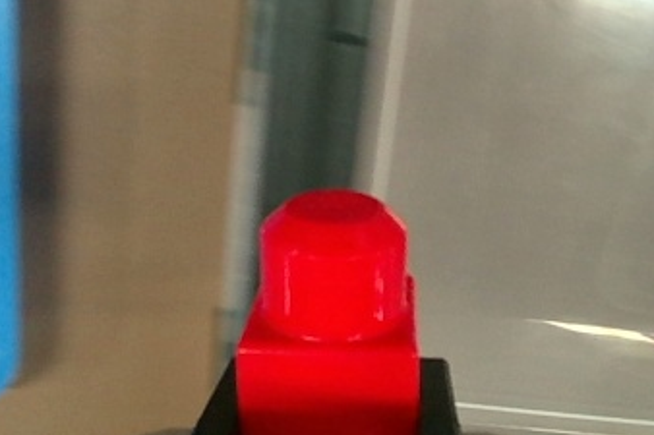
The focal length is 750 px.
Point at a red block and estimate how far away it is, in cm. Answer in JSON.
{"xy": [327, 360], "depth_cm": 12.8}
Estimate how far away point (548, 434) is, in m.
0.43
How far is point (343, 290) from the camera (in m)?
0.13
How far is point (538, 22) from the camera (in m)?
0.38
